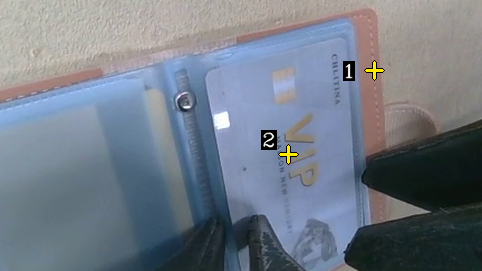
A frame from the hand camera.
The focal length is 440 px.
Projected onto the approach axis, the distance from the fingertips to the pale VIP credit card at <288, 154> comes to nineteen millimetres.
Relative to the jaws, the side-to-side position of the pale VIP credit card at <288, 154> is eighteen millimetres to the right.
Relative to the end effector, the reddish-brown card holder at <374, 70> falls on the right.
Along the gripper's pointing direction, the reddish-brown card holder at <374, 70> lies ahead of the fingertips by fifty-nine millimetres.
